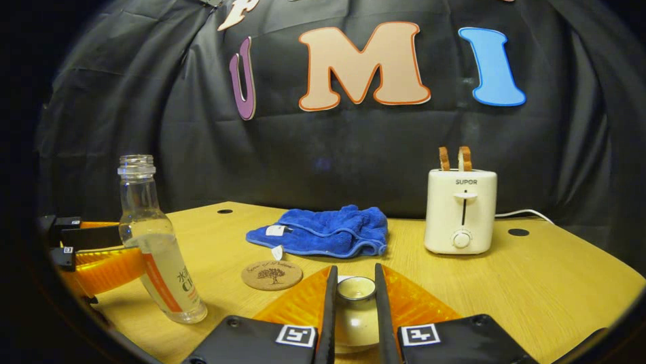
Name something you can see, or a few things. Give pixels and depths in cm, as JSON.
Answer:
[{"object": "lid", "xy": [356, 315], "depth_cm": 10.2}]

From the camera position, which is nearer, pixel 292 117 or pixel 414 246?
pixel 414 246

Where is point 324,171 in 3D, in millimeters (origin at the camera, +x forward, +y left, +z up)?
(680, -4, 36)

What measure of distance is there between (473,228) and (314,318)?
347mm

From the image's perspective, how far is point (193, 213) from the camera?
68.0cm

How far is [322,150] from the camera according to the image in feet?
2.180

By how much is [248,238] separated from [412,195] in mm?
456

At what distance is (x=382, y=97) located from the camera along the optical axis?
0.562 meters

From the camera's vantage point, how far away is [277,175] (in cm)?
74.7

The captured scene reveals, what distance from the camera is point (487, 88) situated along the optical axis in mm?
426

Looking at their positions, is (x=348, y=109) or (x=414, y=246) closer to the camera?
(x=414, y=246)

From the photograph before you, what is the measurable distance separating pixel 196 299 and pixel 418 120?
25.25 inches

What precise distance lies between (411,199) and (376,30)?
625 mm

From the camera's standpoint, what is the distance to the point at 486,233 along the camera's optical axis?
29.8 centimetres

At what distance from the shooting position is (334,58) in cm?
58.3

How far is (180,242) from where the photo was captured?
1.353ft

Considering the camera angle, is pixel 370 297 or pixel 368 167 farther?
pixel 368 167

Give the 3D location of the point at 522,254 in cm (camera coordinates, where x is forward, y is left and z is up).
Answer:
(26.2, -36.8, -16.6)
